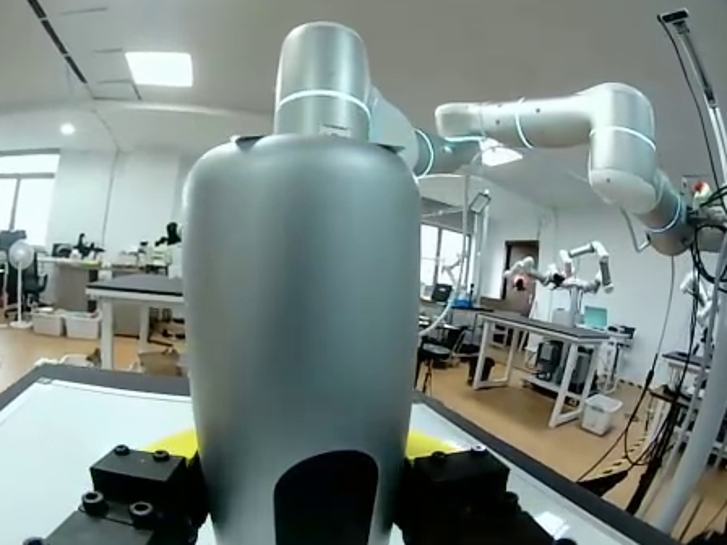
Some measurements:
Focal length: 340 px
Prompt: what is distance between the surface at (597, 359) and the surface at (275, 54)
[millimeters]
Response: Around 3736 mm

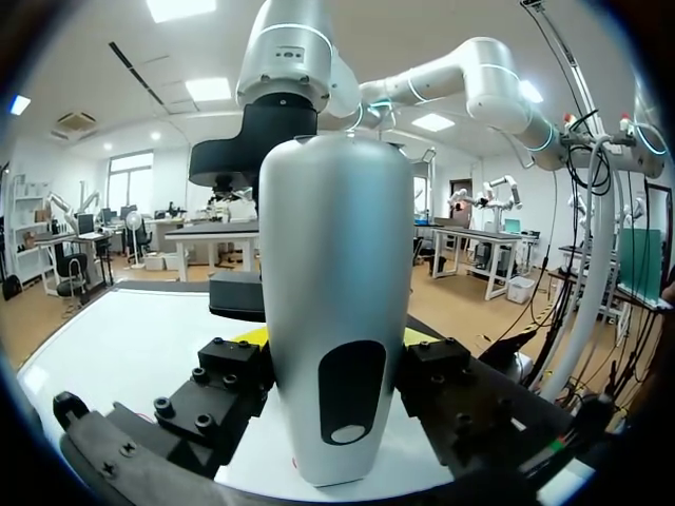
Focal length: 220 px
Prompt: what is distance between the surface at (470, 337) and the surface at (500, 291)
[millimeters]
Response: Around 1284 mm

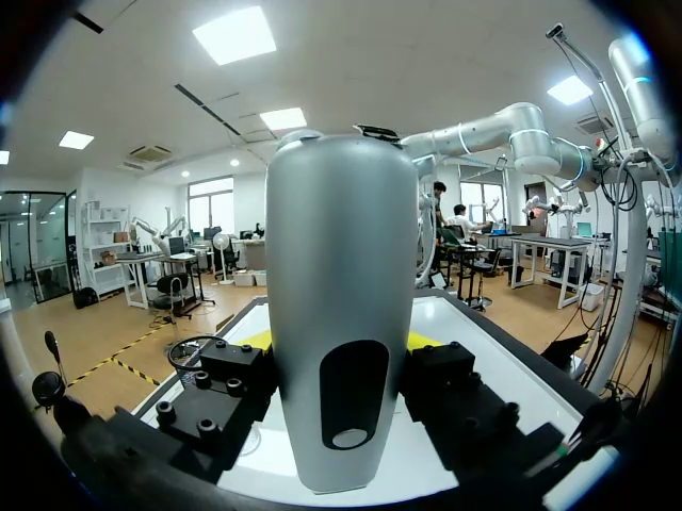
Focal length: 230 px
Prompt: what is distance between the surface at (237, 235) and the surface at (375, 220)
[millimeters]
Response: Around 5887 mm

